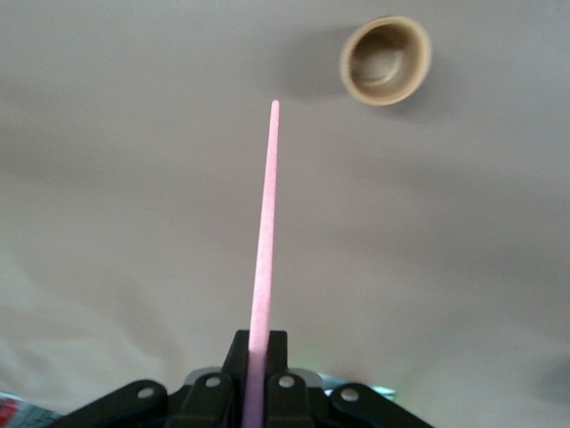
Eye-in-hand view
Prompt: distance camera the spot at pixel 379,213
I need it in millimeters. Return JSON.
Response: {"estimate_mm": 559}

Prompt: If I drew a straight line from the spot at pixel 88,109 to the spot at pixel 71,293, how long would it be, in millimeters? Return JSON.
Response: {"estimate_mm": 339}

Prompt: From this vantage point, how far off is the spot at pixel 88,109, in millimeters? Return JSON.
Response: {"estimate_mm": 544}

